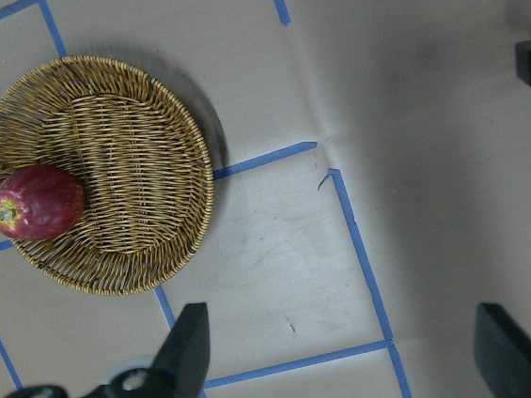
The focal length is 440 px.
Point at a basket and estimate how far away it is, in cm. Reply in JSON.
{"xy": [125, 162], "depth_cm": 47.2}
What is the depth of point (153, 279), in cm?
47.0
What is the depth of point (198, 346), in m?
0.128
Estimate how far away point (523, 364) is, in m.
0.107
